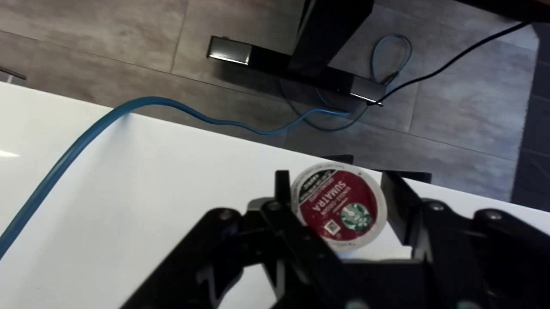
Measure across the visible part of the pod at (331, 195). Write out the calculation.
True span ≈ 4.9 cm
Opposite edges: (303, 170), (377, 235)
Span in pixels = √((377 − 303)² + (235 − 170)²) = 98 px
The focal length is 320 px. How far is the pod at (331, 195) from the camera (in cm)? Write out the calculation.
Depth = focal length × true span / span in pixels = 320 × 4.9 / 98 = 16.0 cm
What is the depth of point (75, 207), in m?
0.280
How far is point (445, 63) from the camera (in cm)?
136.3
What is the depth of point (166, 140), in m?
0.295
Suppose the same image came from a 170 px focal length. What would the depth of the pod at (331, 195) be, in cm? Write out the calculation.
Depth = focal length × true span / span in pixels = 170 × 4.9 / 98 = 8.5 cm
